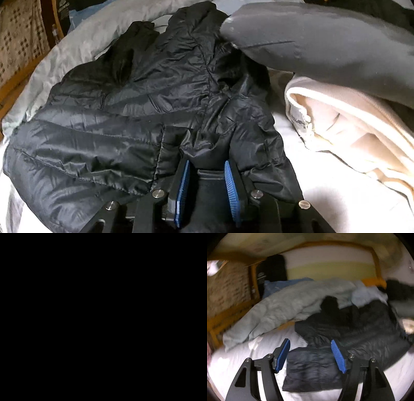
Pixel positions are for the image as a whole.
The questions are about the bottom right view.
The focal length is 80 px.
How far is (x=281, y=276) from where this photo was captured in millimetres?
925

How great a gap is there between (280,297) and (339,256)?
1.009m

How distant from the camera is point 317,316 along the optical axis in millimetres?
379

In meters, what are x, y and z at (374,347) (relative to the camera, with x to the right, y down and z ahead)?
(0.233, 0.100, 0.199)

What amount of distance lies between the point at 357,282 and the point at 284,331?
89.3cm

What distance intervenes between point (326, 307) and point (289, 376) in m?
0.448

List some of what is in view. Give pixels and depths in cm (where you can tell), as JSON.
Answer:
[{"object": "pale grey duvet", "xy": [284, 305], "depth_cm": 60.8}, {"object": "black quilted puffer jacket", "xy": [355, 328], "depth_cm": 31.8}, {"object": "white bed sheet", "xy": [233, 363]}]

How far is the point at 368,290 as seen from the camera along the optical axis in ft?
1.823

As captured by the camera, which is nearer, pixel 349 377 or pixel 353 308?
pixel 349 377

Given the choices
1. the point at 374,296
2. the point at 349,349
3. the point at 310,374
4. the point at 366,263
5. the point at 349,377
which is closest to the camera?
the point at 349,377

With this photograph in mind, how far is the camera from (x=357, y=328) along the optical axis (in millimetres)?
321

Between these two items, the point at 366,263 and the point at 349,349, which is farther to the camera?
the point at 366,263

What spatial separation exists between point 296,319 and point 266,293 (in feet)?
2.126

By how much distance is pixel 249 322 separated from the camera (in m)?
0.448

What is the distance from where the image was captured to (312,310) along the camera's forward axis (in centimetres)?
61.7

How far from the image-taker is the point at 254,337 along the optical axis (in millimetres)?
410

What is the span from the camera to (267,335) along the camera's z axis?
427mm

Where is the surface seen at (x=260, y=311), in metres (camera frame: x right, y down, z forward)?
(-0.399, -0.065, 0.551)
